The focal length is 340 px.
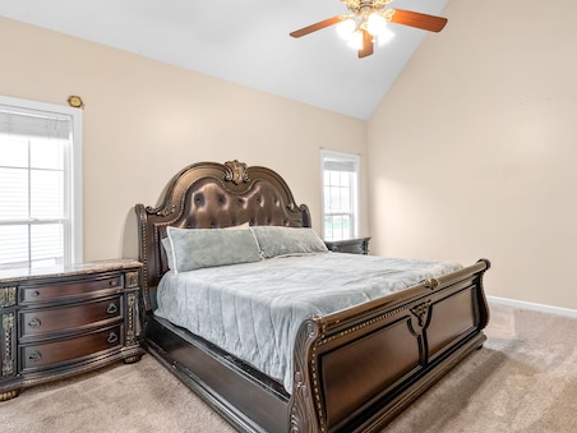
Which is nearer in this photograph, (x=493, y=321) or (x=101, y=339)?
(x=101, y=339)

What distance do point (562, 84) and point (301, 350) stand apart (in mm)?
3970

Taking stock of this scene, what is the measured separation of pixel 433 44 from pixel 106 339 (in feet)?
16.3

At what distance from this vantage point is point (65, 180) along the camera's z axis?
10.5ft

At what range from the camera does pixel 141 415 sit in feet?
7.50

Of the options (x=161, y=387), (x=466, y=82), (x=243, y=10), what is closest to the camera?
(x=161, y=387)

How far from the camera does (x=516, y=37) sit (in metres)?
3.66

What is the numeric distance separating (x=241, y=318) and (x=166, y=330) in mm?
1081

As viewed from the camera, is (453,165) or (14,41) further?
(453,165)

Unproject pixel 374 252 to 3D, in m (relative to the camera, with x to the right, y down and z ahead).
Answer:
(1.42, 0.58, 5.47)

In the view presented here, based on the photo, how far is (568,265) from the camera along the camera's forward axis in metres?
3.42

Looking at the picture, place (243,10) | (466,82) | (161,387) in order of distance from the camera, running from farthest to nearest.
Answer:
(466,82) > (243,10) > (161,387)

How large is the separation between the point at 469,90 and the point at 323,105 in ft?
6.46

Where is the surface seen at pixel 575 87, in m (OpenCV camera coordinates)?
(3.05, -1.37, 3.26)

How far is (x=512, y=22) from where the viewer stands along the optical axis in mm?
3671

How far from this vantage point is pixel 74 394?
2.61 m

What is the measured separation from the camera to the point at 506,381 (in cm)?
231

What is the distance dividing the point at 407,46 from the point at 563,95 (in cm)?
205

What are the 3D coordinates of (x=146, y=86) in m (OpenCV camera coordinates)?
(-1.36, -1.28, 3.52)

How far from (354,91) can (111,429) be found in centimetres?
454

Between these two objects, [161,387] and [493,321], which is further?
[493,321]

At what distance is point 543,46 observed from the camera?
346 cm

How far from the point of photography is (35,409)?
2455 millimetres
